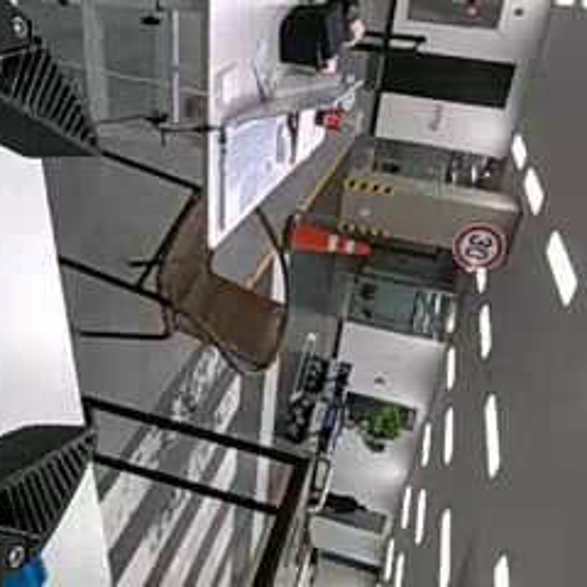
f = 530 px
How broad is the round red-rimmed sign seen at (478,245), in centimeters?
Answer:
45.7
